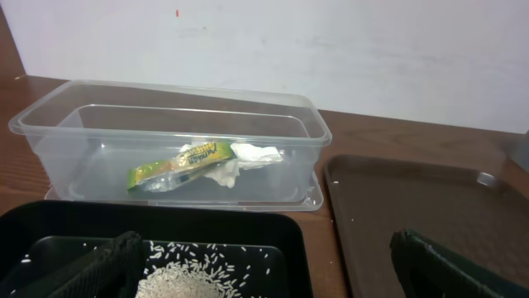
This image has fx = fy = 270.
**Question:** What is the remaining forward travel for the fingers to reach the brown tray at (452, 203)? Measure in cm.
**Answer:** about 24.1 centimeters

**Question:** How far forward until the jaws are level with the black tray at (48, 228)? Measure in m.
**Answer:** about 0.131 meters

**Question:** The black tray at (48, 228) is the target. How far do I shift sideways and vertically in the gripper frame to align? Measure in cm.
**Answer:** left by 21.7 centimeters / down by 11.5 centimeters

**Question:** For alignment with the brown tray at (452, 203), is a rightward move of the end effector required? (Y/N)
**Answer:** Y

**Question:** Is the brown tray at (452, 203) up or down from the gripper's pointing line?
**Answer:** down

